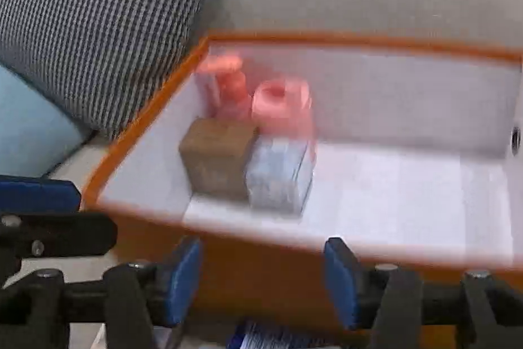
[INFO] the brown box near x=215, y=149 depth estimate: 13.0 inches.
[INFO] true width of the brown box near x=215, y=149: 2.3 inches.
